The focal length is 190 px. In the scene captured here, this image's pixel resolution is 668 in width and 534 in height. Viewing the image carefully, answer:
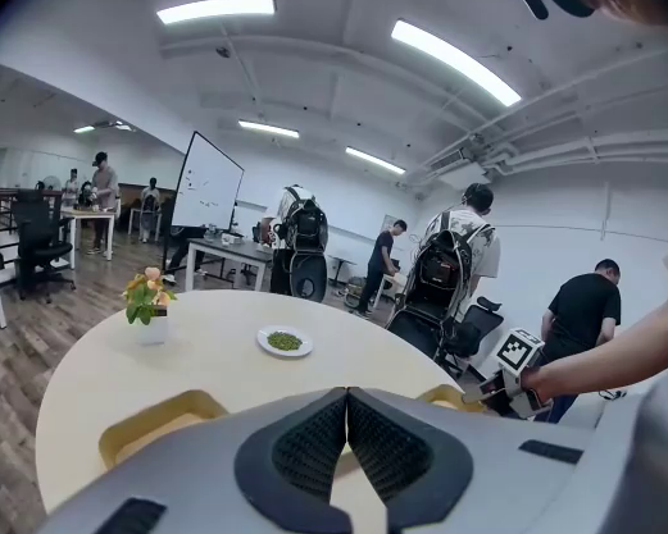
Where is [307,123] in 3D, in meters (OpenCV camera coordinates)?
(-0.577, -3.030, 3.672)

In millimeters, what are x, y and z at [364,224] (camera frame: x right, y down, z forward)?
(753, -1057, 4763)

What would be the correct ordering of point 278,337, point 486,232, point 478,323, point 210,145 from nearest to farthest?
1. point 278,337
2. point 486,232
3. point 210,145
4. point 478,323

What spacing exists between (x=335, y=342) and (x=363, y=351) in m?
0.095

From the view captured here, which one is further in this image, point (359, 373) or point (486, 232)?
point (486, 232)

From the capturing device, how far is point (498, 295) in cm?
209.5

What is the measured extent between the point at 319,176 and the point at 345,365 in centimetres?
483.8

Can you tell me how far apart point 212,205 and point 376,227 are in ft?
12.025

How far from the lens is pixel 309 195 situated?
1.607 m

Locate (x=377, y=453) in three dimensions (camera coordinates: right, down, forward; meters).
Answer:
(0.019, 0.084, 0.063)

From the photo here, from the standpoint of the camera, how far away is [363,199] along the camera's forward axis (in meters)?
4.740

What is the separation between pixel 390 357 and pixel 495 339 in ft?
7.786

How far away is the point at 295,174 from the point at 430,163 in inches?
117.98

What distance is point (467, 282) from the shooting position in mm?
869

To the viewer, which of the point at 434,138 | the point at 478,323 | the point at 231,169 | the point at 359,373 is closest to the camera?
the point at 359,373

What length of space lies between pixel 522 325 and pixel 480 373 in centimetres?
84.5

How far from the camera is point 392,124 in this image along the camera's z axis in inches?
122.66

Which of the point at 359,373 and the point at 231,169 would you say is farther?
the point at 231,169

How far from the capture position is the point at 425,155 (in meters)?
3.597

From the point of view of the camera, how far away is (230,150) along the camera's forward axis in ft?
14.076

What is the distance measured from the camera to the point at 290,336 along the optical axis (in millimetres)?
535

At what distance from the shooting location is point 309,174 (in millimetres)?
4572
